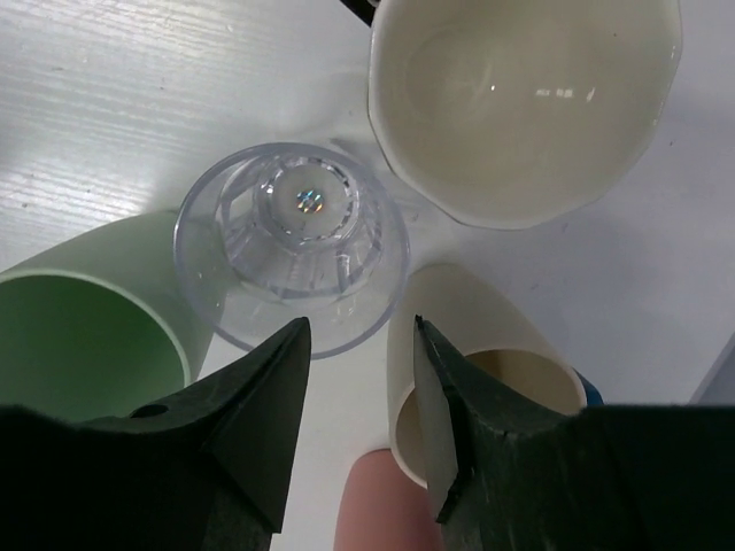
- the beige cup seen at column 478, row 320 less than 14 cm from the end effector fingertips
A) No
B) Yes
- B
